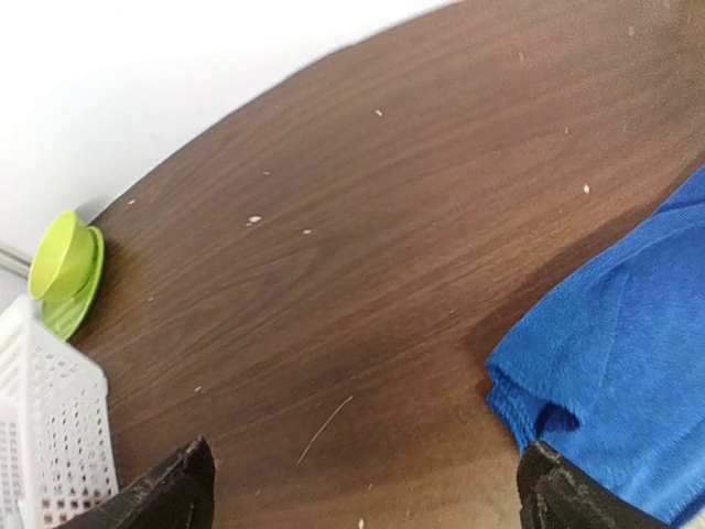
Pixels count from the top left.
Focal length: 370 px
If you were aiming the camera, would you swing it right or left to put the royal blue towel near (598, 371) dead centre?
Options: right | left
right
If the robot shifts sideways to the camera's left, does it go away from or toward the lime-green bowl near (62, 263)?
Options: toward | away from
toward
